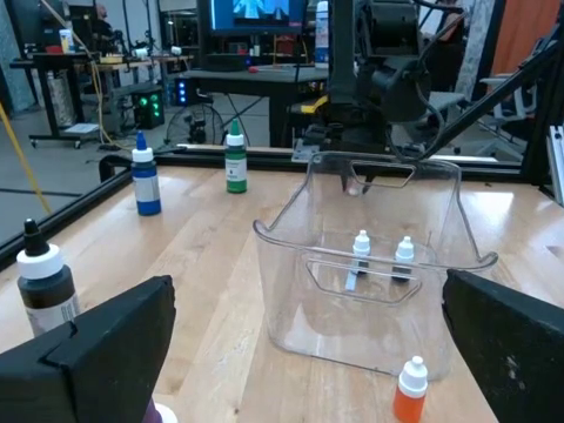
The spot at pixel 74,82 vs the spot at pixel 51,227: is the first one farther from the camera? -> yes
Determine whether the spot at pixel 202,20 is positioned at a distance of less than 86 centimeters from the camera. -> no
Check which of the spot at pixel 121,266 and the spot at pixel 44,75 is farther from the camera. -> spot at pixel 44,75
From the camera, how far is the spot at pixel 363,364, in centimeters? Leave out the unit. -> 29.2
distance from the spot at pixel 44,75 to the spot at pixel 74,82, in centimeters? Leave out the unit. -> 34.0
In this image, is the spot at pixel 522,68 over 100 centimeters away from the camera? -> no
